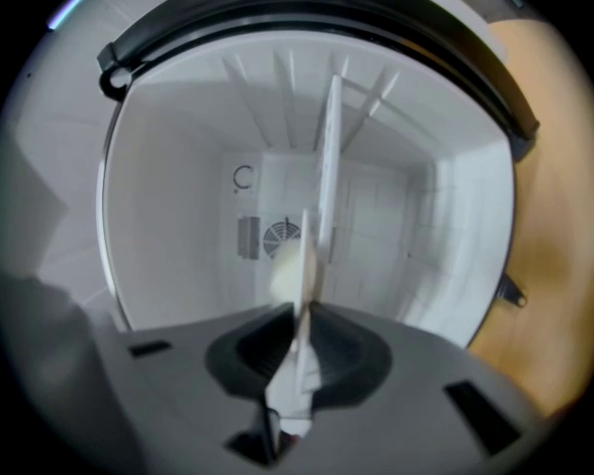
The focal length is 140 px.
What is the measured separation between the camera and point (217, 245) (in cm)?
26.4

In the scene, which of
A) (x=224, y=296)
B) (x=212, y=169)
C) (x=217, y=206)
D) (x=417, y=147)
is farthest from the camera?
(x=224, y=296)

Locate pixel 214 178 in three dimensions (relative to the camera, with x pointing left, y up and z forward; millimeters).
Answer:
(148, 105, 225)

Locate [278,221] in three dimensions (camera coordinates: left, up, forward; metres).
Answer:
(0.035, 0.030, 0.260)

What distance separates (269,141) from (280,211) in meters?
0.120

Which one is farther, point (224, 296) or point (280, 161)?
point (224, 296)

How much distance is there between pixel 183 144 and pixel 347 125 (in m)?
0.204

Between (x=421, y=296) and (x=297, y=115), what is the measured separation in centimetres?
32.1

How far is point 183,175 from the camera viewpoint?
0.499ft

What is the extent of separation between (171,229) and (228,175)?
0.149 meters

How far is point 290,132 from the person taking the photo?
0.544 ft

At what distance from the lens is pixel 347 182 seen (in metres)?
0.242

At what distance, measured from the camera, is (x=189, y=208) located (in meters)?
0.176

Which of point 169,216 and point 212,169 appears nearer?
point 169,216

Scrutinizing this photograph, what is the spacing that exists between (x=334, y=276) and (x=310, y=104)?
0.904 ft

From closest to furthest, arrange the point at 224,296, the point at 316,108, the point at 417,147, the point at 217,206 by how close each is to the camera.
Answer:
the point at 316,108 → the point at 417,147 → the point at 217,206 → the point at 224,296

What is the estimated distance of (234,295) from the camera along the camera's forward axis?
0.956 ft

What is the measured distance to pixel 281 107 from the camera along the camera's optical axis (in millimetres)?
114

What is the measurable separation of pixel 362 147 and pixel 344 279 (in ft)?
0.795

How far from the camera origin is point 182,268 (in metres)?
0.170

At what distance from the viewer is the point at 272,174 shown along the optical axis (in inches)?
9.64

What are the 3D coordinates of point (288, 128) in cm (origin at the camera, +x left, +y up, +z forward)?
(1.1, 14.0, 15.6)

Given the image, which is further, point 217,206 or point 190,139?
point 217,206
